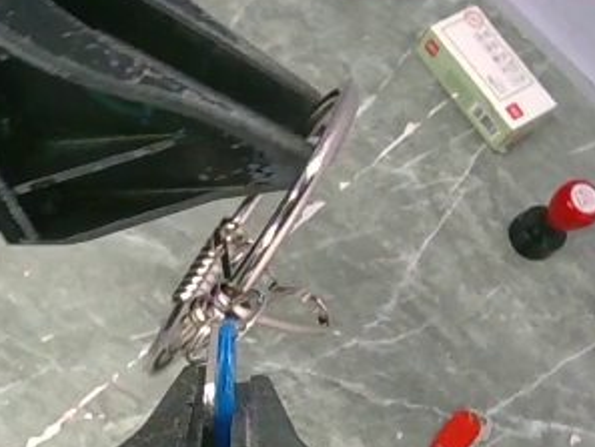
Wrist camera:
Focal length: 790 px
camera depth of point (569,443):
585 millimeters.
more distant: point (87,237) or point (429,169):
Point (429,169).
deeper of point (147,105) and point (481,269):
Point (481,269).
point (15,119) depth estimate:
198 millimeters.
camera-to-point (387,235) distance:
613 millimeters.
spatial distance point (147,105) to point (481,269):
470 millimeters.
